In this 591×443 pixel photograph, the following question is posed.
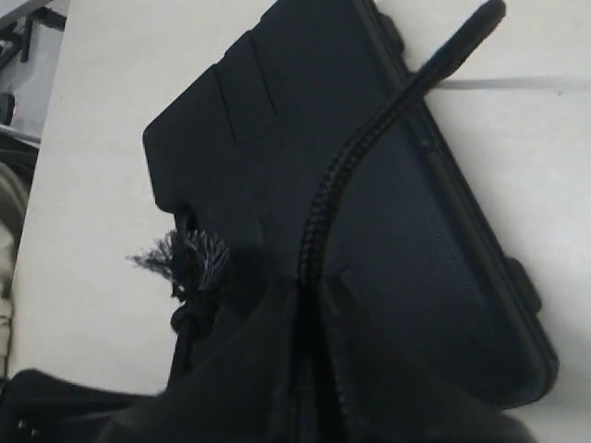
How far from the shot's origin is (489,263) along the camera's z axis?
206 millimetres

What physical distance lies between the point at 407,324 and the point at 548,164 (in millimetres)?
113

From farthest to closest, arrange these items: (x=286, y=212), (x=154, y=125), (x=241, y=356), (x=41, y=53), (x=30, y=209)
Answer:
(x=41, y=53), (x=30, y=209), (x=154, y=125), (x=286, y=212), (x=241, y=356)

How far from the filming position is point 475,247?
8.19 inches

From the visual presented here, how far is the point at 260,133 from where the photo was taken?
0.295 m

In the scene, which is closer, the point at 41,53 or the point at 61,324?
the point at 61,324

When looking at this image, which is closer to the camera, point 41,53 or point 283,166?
point 283,166

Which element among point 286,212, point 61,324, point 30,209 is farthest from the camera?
point 30,209

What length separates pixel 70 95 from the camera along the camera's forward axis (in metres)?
0.658

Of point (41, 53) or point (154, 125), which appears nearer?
point (154, 125)

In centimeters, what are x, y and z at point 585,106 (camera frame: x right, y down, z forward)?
(14.8, -4.9, 23.4)

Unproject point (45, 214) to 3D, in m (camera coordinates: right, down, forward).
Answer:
(-0.349, 0.015, 0.644)

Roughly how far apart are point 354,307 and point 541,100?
20.8 cm

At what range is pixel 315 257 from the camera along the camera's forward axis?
11.2 centimetres

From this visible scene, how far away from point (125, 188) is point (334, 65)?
0.336 meters

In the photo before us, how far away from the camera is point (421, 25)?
11.97 inches

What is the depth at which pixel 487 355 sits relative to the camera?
193 millimetres

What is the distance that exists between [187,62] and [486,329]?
397 millimetres

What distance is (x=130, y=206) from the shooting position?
501 millimetres

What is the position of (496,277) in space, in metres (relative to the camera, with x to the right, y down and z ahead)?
(0.089, 0.033, 0.203)

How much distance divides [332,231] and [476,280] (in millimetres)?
78

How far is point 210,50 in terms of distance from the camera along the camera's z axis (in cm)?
45.6

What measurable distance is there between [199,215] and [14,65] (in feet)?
12.827
